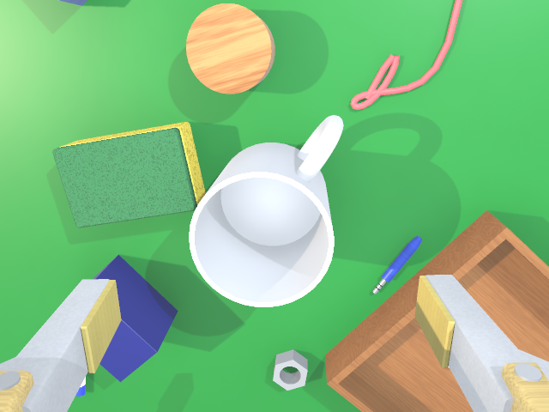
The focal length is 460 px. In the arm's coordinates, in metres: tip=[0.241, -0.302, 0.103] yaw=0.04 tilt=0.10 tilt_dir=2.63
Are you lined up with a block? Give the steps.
Block: pixel (137, 320)
Spot straight below the gripper: (290, 153)
Gap right in the picture ≈ -0.106 m
Gap up in the picture ≈ -0.111 m
Picture right, in the arm's axes = (cos(yaw), sin(yaw)) = (cos(0.04), sin(0.04)) = (0.999, 0.040)
Picture up, in the arm's axes = (-sin(yaw), cos(yaw)) = (-0.040, 0.999)
Move = gap right * picture right + gap up * picture up = -0.106 * (0.999, 0.040) + (-0.111) * (-0.040, 0.999) = (-0.101, -0.115) m
New position = tip + move = (0.241, -0.302) + (-0.101, -0.115) = (0.140, -0.417) m
Length of the move = sqrt((-0.101)^2 + (-0.115)^2) = 0.153 m
Lined up (within 0.02 m)? 0.153 >= 0.02, so no
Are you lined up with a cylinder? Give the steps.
Cylinder: pixel (230, 48)
Spot straight below the gripper: (290, 153)
Gap right in the picture ≈ -0.035 m
Gap up in the picture ≈ 0.068 m
Picture right, in the arm's axes = (cos(yaw), sin(yaw)) = (cos(0.04), sin(0.04)) = (0.999, 0.040)
Picture up, in the arm's axes = (-sin(yaw), cos(yaw)) = (-0.040, 0.999)
Move = gap right * picture right + gap up * picture up = -0.035 * (0.999, 0.040) + 0.068 * (-0.040, 0.999) = (-0.038, 0.067) m
New position = tip + move = (0.241, -0.302) + (-0.038, 0.067) = (0.203, -0.235) m
Length of the move = sqrt((-0.038)^2 + 0.067^2) = 0.077 m
Lined up (within 0.02 m)? 0.077 >= 0.02, so no
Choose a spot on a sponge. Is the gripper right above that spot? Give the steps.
Sponge: pixel (131, 175)
Spot straight below the gripper: (290, 153)
Gap right in the picture ≈ -0.103 m
Gap up in the picture ≈ -0.009 m
Picture right, in the arm's axes = (cos(yaw), sin(yaw)) = (cos(0.04), sin(0.04)) = (0.999, 0.040)
Picture up, in the arm's axes = (-sin(yaw), cos(yaw)) = (-0.040, 0.999)
Move = gap right * picture right + gap up * picture up = -0.103 * (0.999, 0.040) + (-0.009) * (-0.040, 0.999) = (-0.103, -0.013) m
New position = tip + move = (0.241, -0.302) + (-0.103, -0.013) = (0.138, -0.315) m
Length of the move = sqrt((-0.103)^2 + (-0.013)^2) = 0.104 m
Lined up (within 0.02 m)? 0.104 >= 0.02, so no
